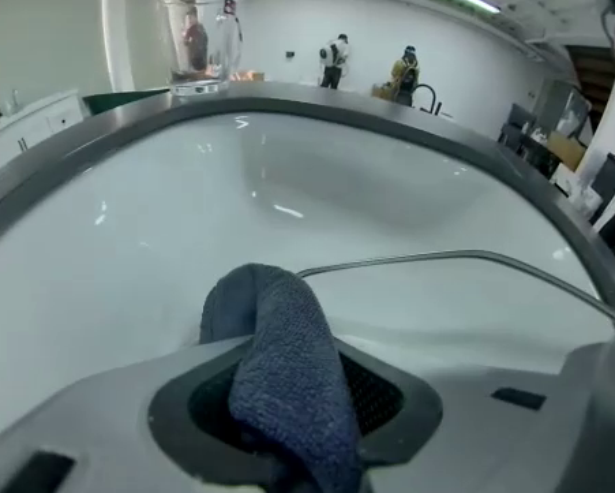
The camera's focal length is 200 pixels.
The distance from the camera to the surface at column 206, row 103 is 0.13 m.
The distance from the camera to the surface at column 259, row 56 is 3.25 m.
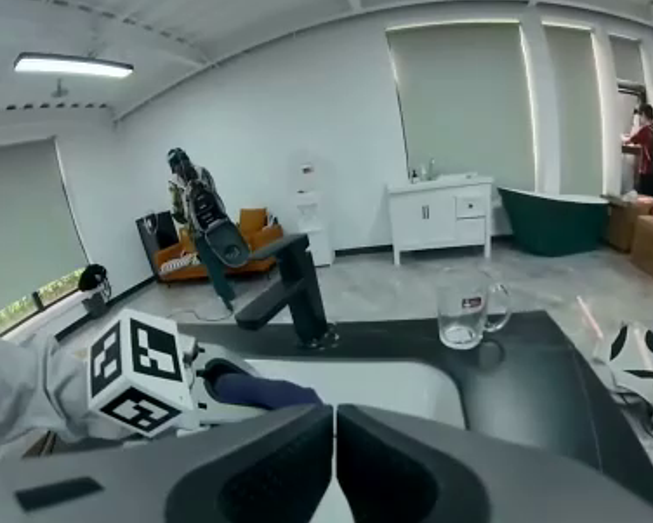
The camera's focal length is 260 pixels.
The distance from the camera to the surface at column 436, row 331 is 0.37 m.
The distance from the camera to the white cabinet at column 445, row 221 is 2.30 m.
